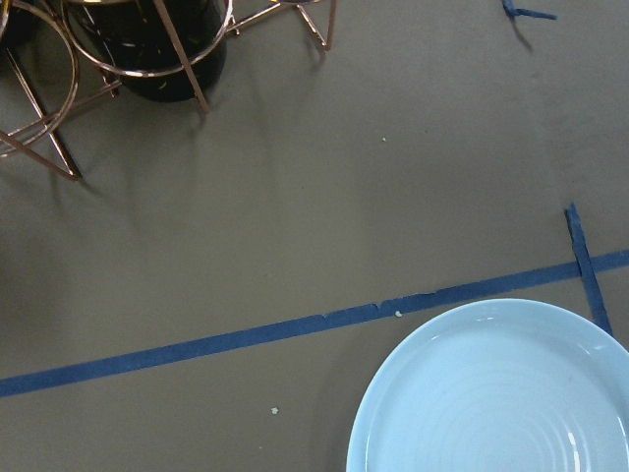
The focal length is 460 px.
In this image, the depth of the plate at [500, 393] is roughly 10.5 inches.
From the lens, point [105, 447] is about 9.8 inches away.
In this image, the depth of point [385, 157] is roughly 11.4 inches.
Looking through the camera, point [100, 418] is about 9.9 inches away.
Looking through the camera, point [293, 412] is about 10.2 inches away.
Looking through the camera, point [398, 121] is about 11.6 inches away.
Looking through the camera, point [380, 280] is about 10.9 inches away.
